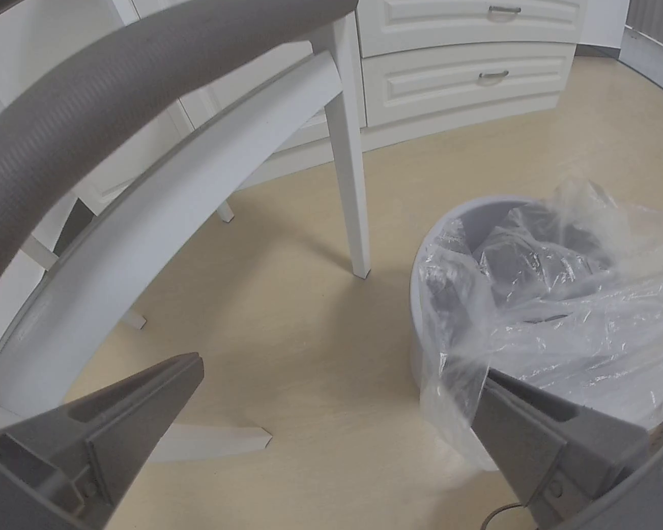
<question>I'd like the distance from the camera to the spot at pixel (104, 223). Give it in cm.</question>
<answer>approx. 8.7 centimeters</answer>
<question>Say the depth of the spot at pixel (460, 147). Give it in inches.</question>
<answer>approx. 25.7 inches</answer>
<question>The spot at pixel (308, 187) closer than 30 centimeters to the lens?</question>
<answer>nope</answer>
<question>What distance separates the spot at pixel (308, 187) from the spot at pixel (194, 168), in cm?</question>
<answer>approx. 55.5 centimeters</answer>
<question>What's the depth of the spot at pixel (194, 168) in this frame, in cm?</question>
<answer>approx. 11.5 centimeters</answer>
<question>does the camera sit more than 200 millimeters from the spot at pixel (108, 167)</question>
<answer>yep</answer>
